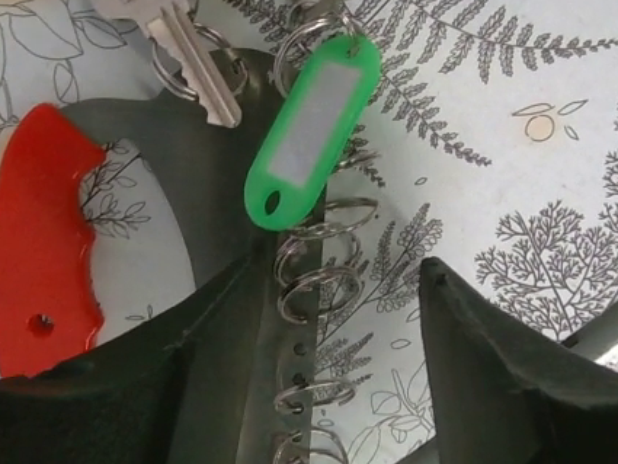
In the camera's view, which way would the green tag at (297, 157) need to slide to line up with the red curved plastic grip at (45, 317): left or right? left
After a 90-degree counterclockwise rotation of the image, is the green tag at (297, 157) positioned below or above the red curved plastic grip? above
